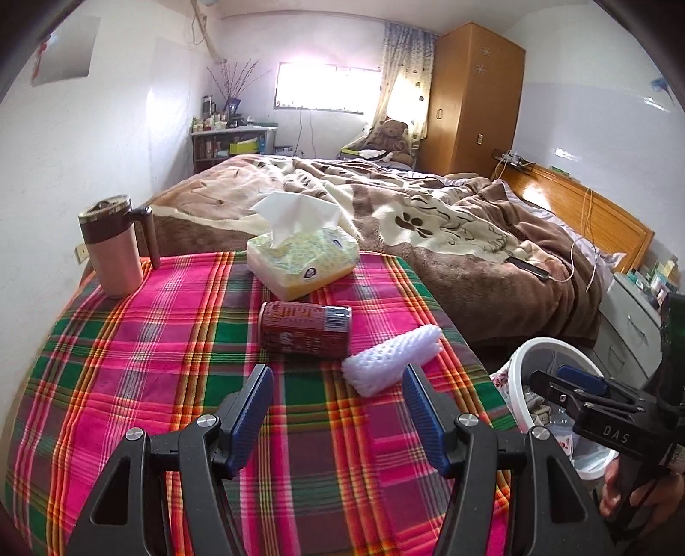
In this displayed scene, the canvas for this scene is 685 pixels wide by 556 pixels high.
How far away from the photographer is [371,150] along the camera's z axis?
214.6 centimetres

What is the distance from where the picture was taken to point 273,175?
3.462 feet

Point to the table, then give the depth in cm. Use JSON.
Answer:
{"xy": [128, 385], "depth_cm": 18.9}

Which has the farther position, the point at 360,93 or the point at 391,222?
the point at 360,93

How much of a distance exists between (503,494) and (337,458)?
154mm

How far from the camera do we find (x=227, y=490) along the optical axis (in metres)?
0.144

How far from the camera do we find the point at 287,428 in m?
0.196

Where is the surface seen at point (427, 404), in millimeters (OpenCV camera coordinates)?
(31, 38, 87)

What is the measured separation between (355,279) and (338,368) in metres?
0.164

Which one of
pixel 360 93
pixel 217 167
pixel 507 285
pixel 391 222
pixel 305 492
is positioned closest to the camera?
pixel 305 492

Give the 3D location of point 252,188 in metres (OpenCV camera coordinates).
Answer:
(-0.303, -0.388, 0.820)

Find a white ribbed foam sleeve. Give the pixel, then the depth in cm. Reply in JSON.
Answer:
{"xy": [392, 356], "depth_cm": 23.4}

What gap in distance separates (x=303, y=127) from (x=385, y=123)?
2.617ft

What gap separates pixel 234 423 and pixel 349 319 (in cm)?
17.3

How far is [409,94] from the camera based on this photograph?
1.894 metres

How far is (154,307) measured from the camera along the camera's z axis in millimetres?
277

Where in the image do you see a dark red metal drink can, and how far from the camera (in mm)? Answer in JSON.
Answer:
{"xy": [305, 328], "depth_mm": 232}

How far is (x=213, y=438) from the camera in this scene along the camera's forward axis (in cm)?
6.8

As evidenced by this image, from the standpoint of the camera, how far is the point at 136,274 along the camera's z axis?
29.8 cm

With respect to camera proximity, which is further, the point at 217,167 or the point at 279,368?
the point at 217,167

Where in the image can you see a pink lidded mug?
(111,252)
